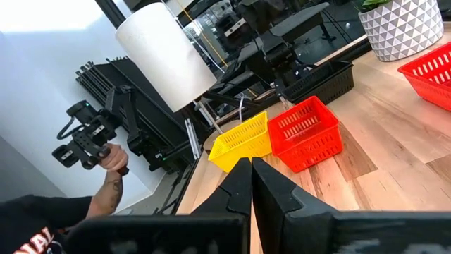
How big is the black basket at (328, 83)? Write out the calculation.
Real size ≈ 14.1 cm
Edges: (294, 102), (351, 67)
Size in pixels = sqrt((351 - 294)^2 + (102 - 67)^2) = 67 px
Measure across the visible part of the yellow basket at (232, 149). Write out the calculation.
Real size ≈ 14.1 cm
Edges: (210, 160), (267, 132)
Size in pixels = sqrt((267 - 210)^2 + (160 - 132)^2) = 64 px
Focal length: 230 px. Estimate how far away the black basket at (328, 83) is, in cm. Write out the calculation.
Depth = focal length * real size / size in pixels = 230 * 14.1 / 67 = 48.4 cm
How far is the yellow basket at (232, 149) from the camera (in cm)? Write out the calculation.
Depth = focal length * real size / size in pixels = 230 * 14.1 / 64 = 50.7 cm
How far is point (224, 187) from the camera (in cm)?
7.3
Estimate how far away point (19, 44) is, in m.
2.481
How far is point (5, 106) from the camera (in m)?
2.579
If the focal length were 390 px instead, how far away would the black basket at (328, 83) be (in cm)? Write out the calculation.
Depth = focal length * real size / size in pixels = 390 * 14.1 / 67 = 82.1 cm
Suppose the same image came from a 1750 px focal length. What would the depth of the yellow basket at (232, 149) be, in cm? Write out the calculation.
Depth = focal length * real size / size in pixels = 1750 * 14.1 / 64 = 385.5 cm
